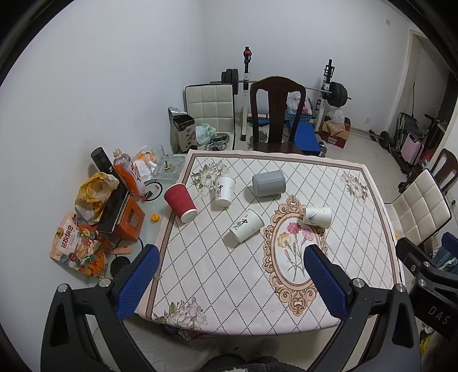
> Viewing this photo the right way up, on which side of the red cup at pixel (177,197) does the white printed paper cup at pixel (320,217) appear: left or right?
right
> Suppose the camera faces due south. Is the white printed paper cup at pixel (320,217) on the east or west side of the red cup at pixel (177,197)?
west
